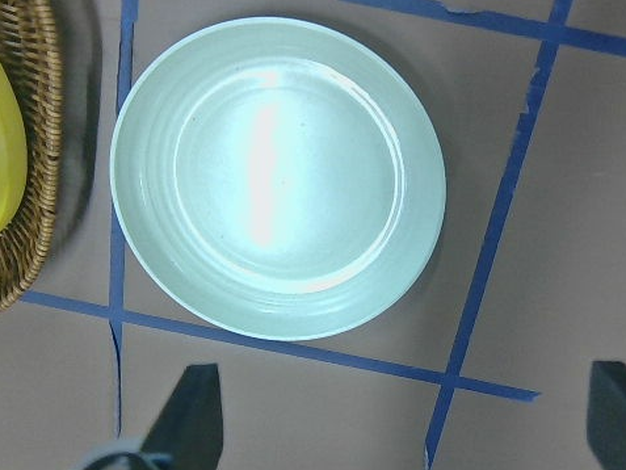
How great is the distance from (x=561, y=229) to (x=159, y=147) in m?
0.251

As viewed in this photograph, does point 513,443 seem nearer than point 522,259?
No

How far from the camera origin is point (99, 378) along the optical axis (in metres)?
0.467

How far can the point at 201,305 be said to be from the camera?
0.404 meters

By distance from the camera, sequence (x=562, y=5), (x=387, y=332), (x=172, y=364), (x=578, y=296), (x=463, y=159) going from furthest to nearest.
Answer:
1. (x=172, y=364)
2. (x=387, y=332)
3. (x=578, y=296)
4. (x=463, y=159)
5. (x=562, y=5)

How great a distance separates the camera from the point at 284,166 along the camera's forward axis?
14.82 inches

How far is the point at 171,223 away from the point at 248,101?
3.68 inches

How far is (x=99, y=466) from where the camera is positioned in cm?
10.1

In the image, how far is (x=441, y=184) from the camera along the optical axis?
34.9 centimetres

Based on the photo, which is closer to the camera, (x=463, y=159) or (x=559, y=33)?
(x=559, y=33)

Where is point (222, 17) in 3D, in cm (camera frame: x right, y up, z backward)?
(-5.1, 12.4, -35.3)

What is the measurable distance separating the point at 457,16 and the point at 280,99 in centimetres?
11.1

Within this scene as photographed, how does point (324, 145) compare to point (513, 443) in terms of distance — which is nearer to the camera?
point (324, 145)

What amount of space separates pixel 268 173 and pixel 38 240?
0.144 metres

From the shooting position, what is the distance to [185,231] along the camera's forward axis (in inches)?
15.69

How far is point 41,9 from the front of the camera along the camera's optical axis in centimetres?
33.2

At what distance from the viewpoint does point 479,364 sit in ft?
1.370

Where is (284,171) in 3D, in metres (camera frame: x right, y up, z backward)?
(-0.017, 0.039, -0.378)

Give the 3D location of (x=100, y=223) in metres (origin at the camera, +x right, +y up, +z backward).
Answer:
(-0.140, 0.007, -0.416)

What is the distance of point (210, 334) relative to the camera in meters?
0.438

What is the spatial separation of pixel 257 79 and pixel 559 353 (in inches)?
10.49

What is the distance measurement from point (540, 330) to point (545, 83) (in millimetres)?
163

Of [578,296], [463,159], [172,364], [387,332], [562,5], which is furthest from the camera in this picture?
[172,364]
